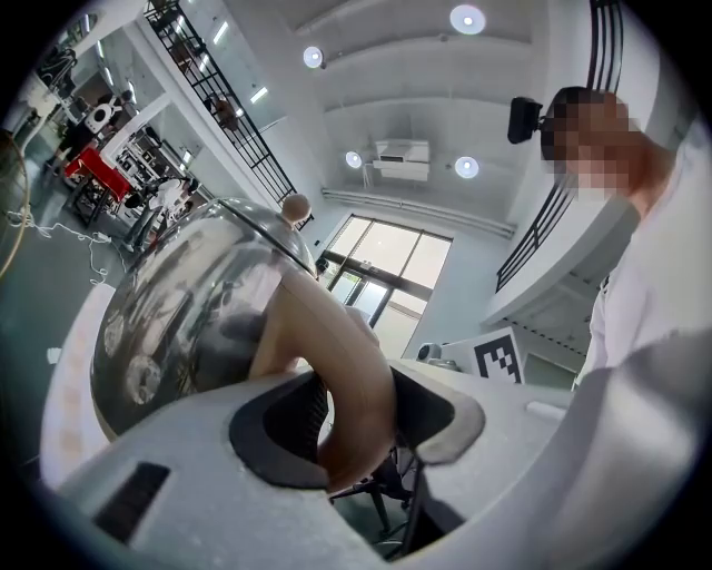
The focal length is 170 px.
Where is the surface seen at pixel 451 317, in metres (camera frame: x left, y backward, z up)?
(-2.099, -3.417, -0.798)

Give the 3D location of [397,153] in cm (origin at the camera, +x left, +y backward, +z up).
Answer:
(-100.7, -348.6, 317.9)

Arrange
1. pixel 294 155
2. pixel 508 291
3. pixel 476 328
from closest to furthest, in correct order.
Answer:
pixel 508 291 → pixel 476 328 → pixel 294 155

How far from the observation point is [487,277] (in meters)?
3.446

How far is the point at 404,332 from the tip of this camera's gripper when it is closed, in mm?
4004

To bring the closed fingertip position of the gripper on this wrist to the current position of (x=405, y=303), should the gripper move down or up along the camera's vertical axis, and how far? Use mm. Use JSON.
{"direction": "down", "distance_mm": 480}

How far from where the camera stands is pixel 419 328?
3549mm

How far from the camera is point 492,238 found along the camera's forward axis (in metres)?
3.767

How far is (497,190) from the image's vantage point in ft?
11.125

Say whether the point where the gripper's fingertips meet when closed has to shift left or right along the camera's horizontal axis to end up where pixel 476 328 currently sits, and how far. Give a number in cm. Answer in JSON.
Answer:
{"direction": "right", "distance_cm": 257.6}

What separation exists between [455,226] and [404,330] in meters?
3.268

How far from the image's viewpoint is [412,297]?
4.088 m

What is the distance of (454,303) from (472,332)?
0.754m

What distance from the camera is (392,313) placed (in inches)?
160.77

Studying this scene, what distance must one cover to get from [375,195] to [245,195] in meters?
3.834

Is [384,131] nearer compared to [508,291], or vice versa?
[508,291]

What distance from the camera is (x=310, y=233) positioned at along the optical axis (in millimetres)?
5606

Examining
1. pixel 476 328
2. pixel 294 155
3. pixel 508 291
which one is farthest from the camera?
pixel 294 155

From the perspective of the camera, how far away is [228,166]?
288.1 centimetres

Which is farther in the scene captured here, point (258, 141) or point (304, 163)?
point (304, 163)

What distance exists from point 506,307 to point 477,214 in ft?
10.133

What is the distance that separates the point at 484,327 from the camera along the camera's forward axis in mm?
3054

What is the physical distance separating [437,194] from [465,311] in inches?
143.32

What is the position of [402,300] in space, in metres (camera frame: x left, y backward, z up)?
(-1.147, -4.149, -0.455)

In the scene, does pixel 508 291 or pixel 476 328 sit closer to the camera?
pixel 508 291

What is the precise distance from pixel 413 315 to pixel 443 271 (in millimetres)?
1348

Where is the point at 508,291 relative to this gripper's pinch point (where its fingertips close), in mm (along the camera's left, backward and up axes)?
(-2430, -2043, -93)
